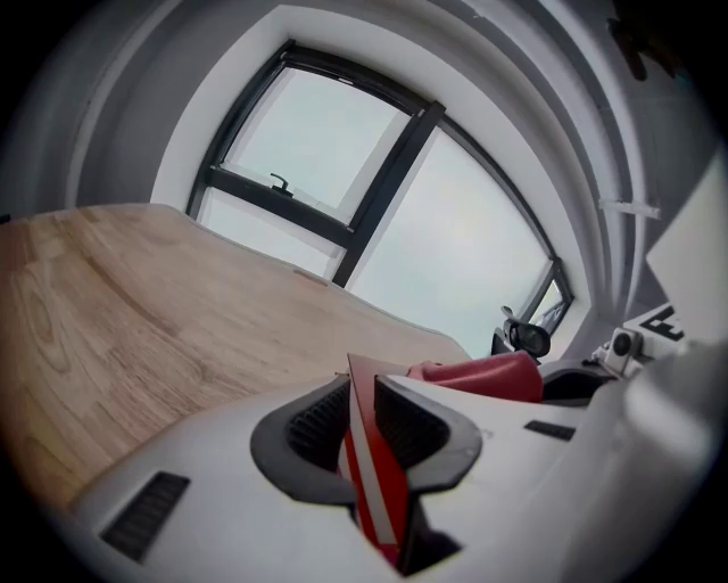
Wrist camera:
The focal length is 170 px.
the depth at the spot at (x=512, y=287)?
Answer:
The camera is 43.6 in from the spot at (x=512, y=287).
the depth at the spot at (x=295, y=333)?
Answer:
The camera is 10.4 in from the spot at (x=295, y=333).
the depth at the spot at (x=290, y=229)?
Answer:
The camera is 31.9 in from the spot at (x=290, y=229).
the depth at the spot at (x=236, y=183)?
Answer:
The camera is 26.0 in from the spot at (x=236, y=183).
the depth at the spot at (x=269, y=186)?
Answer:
The camera is 28.8 in from the spot at (x=269, y=186).
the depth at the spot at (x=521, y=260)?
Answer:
The camera is 40.9 in from the spot at (x=521, y=260).
